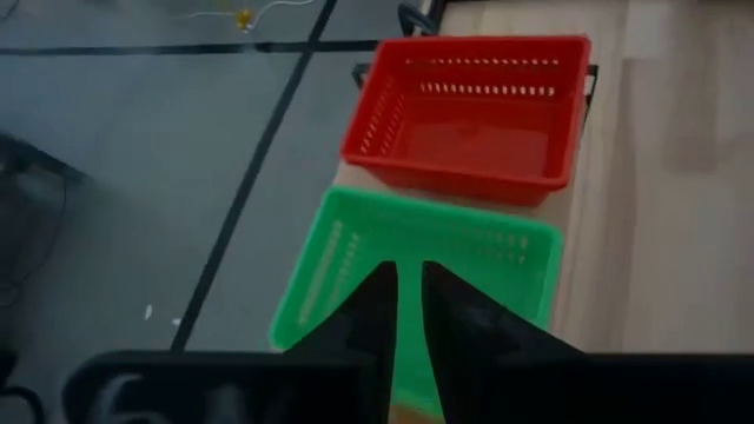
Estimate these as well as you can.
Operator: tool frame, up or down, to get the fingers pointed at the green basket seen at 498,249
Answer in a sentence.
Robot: In the gripper frame, the vertical direction toward the green basket seen at 498,249 is down.
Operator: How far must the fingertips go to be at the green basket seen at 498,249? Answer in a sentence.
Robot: The fingertips are 167 mm from the green basket seen at 498,249.
